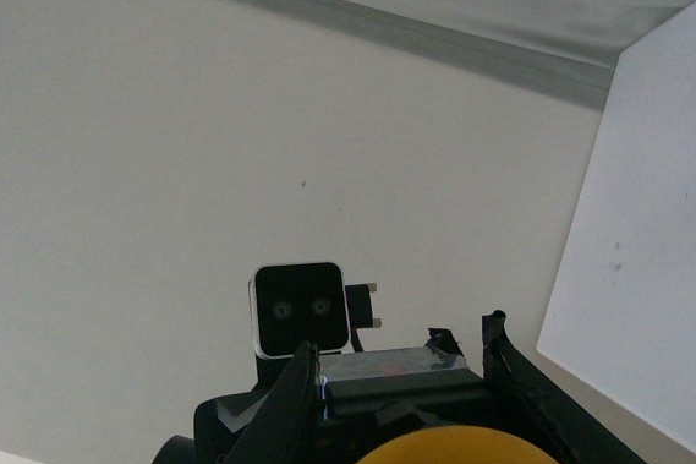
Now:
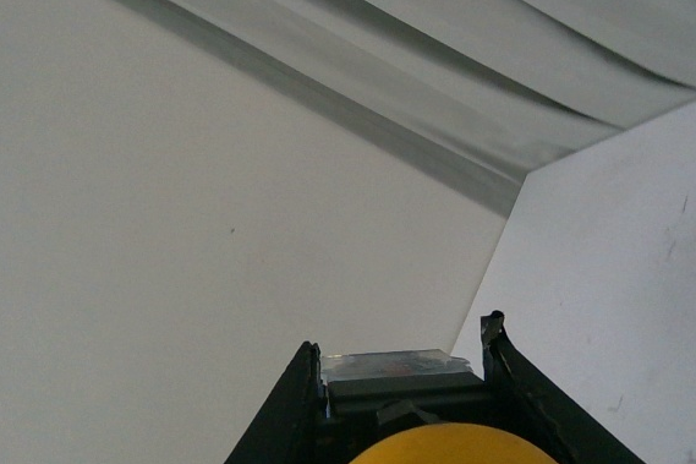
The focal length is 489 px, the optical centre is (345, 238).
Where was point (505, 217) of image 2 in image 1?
[600, 109]
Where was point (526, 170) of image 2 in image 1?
[618, 49]
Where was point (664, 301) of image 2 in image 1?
out of view
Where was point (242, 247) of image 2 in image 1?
[317, 199]
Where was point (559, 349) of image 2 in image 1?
[692, 247]
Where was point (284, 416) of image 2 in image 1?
on the gripper
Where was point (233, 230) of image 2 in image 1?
[304, 183]
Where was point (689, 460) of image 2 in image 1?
out of view
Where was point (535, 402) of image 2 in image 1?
on the gripper
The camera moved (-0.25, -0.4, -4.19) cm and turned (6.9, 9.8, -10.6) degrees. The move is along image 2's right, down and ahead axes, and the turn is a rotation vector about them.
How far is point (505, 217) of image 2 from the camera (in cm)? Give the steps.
Same point in image 1: (600, 109)
Lens distortion: small
With the camera's turn undone = (600, 109) rotated by (-6.9, -9.8, 10.6) degrees = (510, 214)
Disparity in x = 510 − 505 = 5 px, too small to triangulate
Estimated depth ≈ 86.6 cm
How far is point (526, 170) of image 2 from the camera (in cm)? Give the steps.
Same point in image 1: (618, 49)
Lens distortion: small
With the camera's turn undone = (618, 49) rotated by (-6.9, -9.8, 10.6) degrees = (532, 165)
Disparity in x = 532 − 526 = 6 px, too small to triangulate
Estimated depth ≈ 85.2 cm
